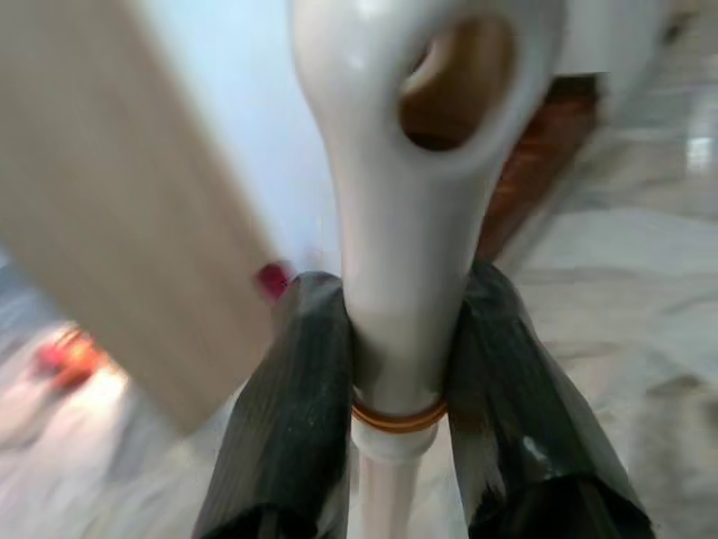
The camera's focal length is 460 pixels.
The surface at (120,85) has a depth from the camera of 88.1 cm.
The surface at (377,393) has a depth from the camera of 8.5 cm.
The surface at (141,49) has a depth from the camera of 88.3 cm.
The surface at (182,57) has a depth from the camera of 85.9 cm.
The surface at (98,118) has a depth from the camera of 87.3 cm.
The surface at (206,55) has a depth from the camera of 80.3 cm.
